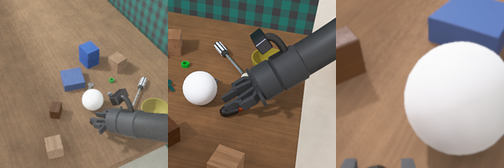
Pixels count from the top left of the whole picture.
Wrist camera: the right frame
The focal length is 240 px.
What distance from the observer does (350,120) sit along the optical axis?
0.167m

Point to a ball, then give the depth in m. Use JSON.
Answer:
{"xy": [460, 98], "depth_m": 0.104}

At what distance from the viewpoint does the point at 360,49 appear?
186 mm

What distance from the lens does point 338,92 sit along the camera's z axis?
188 mm

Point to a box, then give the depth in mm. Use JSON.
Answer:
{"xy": [472, 22], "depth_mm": 207}

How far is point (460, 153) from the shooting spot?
0.120m

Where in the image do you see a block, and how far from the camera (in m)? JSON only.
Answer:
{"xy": [337, 56], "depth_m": 0.177}

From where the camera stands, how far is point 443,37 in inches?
8.74

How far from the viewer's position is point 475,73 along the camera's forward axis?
107mm
